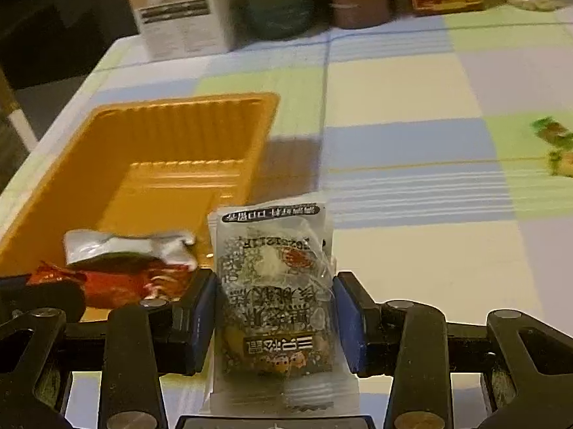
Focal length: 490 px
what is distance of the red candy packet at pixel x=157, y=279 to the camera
375 mm
